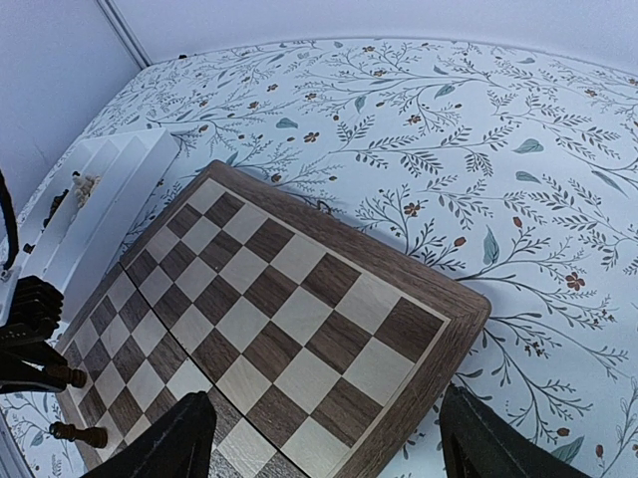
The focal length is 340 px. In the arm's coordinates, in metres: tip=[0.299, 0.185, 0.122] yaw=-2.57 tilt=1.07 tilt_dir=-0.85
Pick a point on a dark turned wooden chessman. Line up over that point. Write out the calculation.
Dark turned wooden chessman: at (96, 437)
Where the gripper would land: (369, 424)
Error right in the picture ≈ -0.201 m
Error up in the picture ≈ -0.025 m
Picture right, in the arm's axes = (cos(yaw), sin(yaw)) = (cos(-2.57), sin(-2.57)) = (-0.841, -0.541)
Picture up, in the arm's axes = (-sin(yaw), cos(yaw)) = (0.541, -0.841)
Move = error right * picture right + error up * picture up = -0.201 * (-0.841, -0.541) + (-0.025) * (0.541, -0.841) = (0.156, 0.130) m
Target = tip + move = (0.299, 0.185) + (0.156, 0.130) = (0.455, 0.315) m
Distance to move = sqrt(0.156^2 + 0.130^2) = 0.203 m
Lined up to begin with (within 0.02 m)? 0.203 >= 0.02, so no
